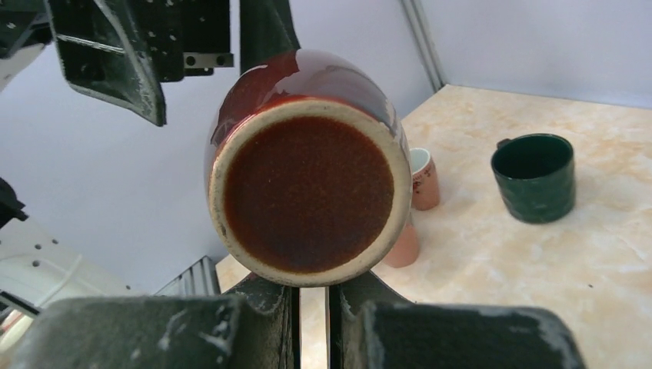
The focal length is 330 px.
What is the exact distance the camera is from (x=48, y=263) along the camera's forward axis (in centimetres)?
36.6

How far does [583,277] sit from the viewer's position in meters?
0.356

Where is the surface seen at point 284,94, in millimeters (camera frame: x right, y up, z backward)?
(-9, 20, -73)

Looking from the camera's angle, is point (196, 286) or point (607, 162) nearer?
point (607, 162)

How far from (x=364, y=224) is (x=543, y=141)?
0.440 metres

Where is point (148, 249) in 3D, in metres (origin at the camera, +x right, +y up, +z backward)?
(-0.389, -0.137, -0.723)

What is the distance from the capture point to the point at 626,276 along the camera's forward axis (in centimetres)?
33.8

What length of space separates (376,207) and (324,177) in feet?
0.046

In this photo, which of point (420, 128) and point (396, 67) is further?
point (396, 67)

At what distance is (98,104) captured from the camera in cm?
59.3

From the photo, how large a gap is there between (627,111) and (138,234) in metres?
0.900

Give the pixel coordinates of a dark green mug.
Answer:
(534,177)

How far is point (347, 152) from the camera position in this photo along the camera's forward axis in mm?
72

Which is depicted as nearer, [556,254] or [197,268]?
[556,254]

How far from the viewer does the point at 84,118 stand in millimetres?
591

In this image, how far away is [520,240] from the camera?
425 mm

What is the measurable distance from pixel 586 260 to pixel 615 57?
0.326m

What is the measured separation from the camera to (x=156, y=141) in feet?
2.145
